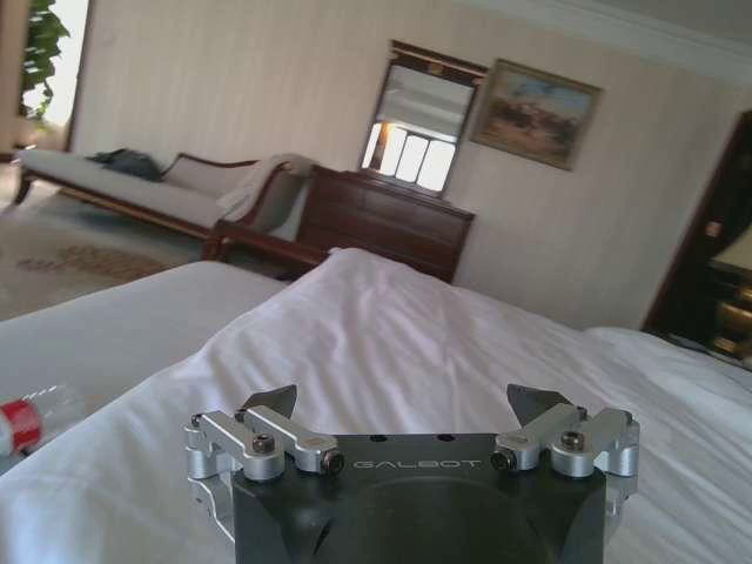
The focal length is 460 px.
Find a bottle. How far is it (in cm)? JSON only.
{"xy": [32, 420], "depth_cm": 56.9}
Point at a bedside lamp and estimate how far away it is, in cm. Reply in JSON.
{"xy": [734, 311], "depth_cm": 229.8}
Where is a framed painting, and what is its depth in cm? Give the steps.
Position in the image: (536, 112)
Endpoints: (484, 99), (585, 129)
Apparent span = sqrt((585 - 484)^2 + (129 - 99)^2) = 105 px
True span ≈ 78.6 cm
Distance from the camera = focal length * true span / apparent span = 460 * 78.6 / 105 = 344.3 cm
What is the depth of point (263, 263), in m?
3.507
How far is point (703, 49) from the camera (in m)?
3.255
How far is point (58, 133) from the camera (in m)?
3.991
